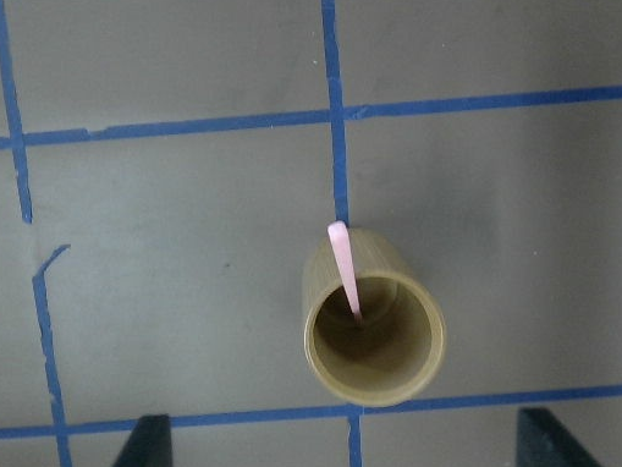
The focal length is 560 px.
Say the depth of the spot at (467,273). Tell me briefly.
That's 45.2 cm.
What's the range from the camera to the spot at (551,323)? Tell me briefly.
46.1 cm from the camera.
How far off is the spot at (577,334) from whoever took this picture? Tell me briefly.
Its depth is about 46.3 cm.
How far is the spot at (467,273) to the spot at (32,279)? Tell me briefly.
Around 34.6 cm, point to point.
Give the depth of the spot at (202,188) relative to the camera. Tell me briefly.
It's about 43.5 cm away.
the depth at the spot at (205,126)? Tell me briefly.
The camera is 42.5 cm from the spot at (205,126).
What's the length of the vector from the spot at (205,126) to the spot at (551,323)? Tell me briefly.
approx 31.6 cm
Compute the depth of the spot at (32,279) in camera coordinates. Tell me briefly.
The camera is 44.9 cm from the spot at (32,279).
